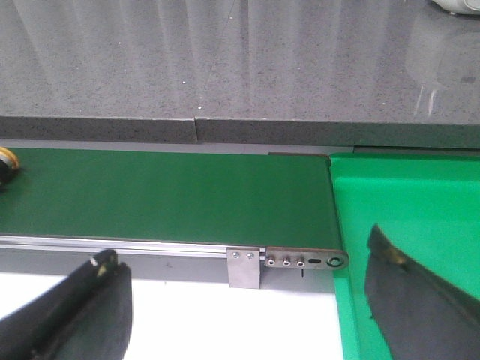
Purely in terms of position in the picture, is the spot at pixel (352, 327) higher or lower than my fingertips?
The spot at pixel (352, 327) is lower in the picture.
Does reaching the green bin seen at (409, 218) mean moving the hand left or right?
I'm going with right.
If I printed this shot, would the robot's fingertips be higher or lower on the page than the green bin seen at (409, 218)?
The robot's fingertips are lower in the shot.
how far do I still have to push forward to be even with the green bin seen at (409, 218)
33.1 cm from the fingertips.
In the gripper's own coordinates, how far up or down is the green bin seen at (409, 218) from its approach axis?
Shift 15.4 cm down.
